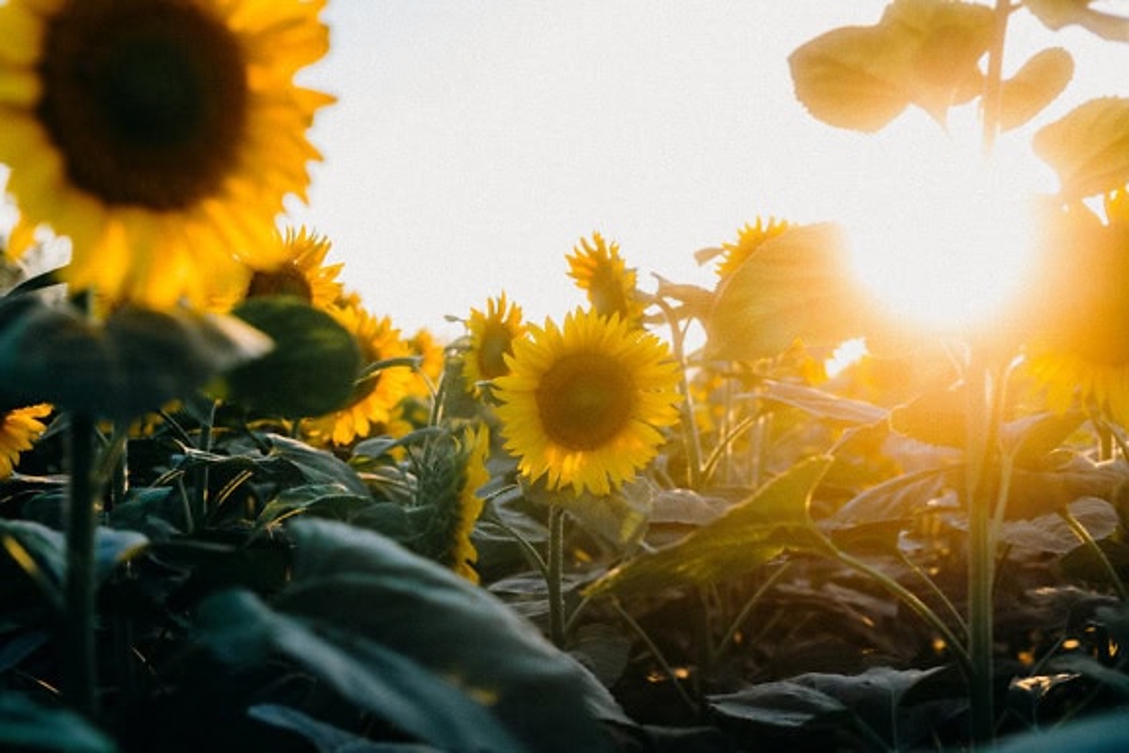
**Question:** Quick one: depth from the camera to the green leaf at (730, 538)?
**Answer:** 42.9 inches

